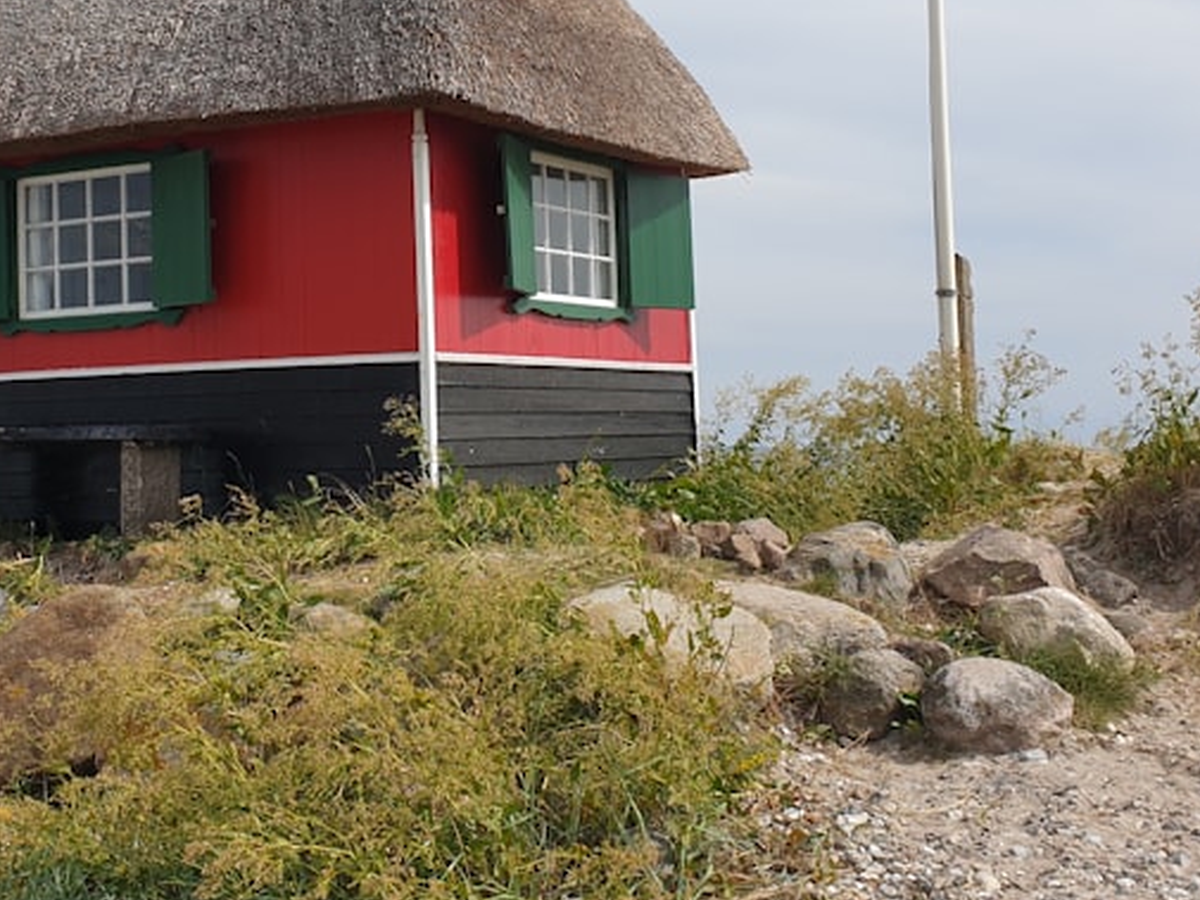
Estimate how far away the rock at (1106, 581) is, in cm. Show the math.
Endpoints: (1062, 549), (1140, 595)
Real size ≈ 41.0 cm
Apparent size = √((1140 - 1062)² + (595 - 549)²) = 91 px
Focal length ≈ 1810 px
Depth = focal length × real size / apparent size = 1810 × 41.0 / 91 = 815.5 cm
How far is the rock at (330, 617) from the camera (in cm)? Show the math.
Endpoints: (297, 614), (374, 626)
Real size ≈ 27.7 cm
Apparent size = √((374 - 297)² + (626 - 614)²) = 78 px
Depth = focal length × real size / apparent size = 1810 × 27.7 / 78 = 642.8 cm
